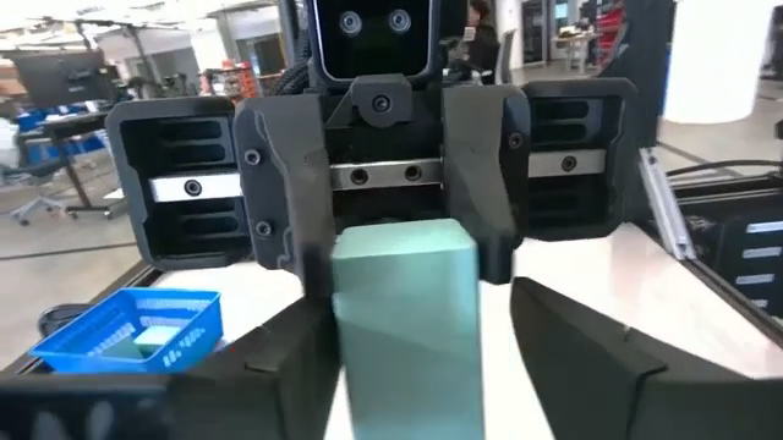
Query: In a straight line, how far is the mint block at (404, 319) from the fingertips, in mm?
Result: 22 millimetres.
